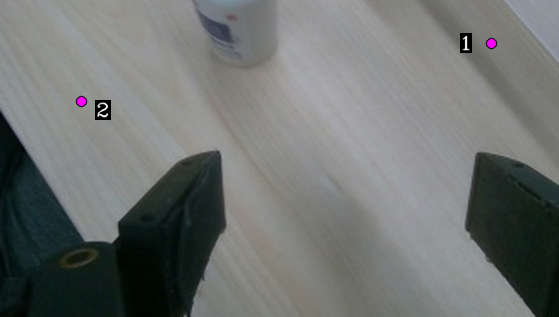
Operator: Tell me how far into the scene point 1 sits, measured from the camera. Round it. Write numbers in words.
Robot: seventeen centimetres
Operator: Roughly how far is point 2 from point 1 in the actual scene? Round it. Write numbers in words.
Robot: nineteen centimetres
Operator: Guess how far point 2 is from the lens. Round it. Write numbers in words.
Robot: sixteen centimetres
